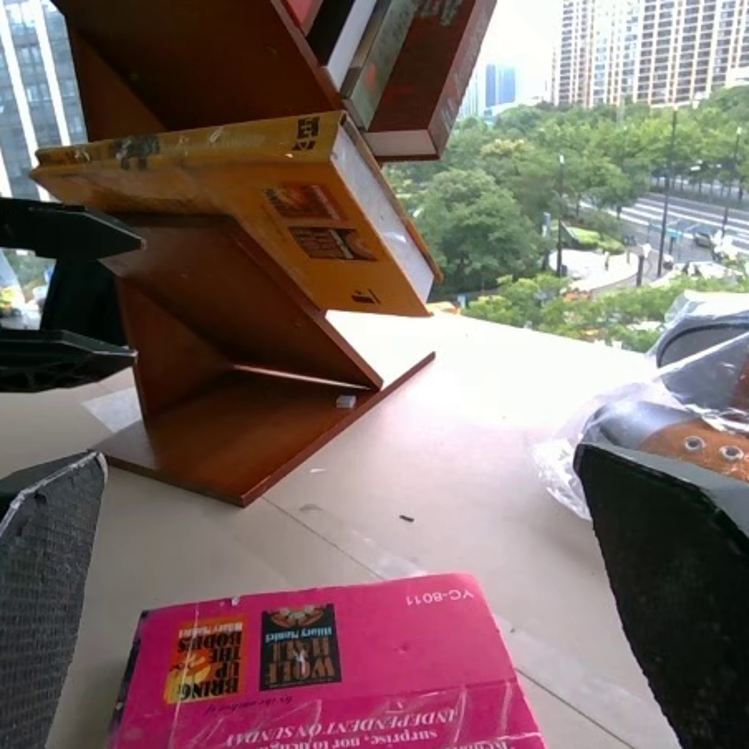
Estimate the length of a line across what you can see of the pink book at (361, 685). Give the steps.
Physical size: about 14.5 cm
Endpoints: (123, 685), (517, 685)
Size in the image = 517 - 123 = 394 px
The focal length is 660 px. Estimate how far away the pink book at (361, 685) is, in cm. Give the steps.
Distance = focal length * physical size / size in the image = 660 * 14.5 / 394 = 24.3 cm
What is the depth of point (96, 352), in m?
0.288
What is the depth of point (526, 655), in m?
0.274
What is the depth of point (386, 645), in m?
0.248
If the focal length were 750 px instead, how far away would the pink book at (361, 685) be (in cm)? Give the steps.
Distance = focal length * physical size / size in the image = 750 * 14.5 / 394 = 27.6 cm
